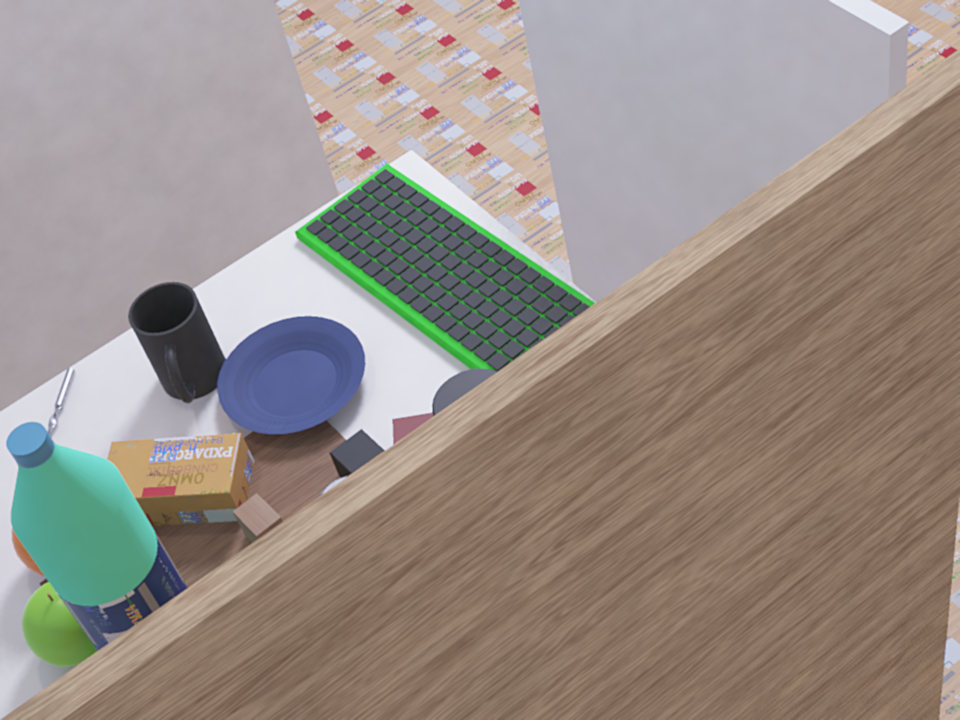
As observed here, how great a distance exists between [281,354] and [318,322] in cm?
4.8

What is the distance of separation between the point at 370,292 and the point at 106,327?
530mm

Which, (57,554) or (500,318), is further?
(500,318)

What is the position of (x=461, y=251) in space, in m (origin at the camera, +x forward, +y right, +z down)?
(1.595, -0.019, -0.109)

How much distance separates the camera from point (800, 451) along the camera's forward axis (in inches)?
39.23

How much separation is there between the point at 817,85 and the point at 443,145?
179.2cm

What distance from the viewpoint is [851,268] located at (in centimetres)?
90.8

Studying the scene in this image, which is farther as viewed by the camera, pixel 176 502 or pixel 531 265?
pixel 531 265

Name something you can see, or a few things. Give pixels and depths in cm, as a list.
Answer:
- box [186,476]: 143.2 cm
- plate [291,374]: 154.5 cm

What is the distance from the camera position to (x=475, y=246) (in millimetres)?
1597

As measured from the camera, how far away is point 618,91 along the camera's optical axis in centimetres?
165.0

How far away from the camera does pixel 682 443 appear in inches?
35.53

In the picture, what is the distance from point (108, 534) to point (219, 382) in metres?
0.38

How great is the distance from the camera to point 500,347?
150.5cm

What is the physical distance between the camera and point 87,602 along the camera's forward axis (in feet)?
4.00

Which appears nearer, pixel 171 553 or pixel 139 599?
pixel 139 599

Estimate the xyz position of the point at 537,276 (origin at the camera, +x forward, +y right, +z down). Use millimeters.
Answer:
(1555, 56, -82)

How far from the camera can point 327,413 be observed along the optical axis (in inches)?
58.59
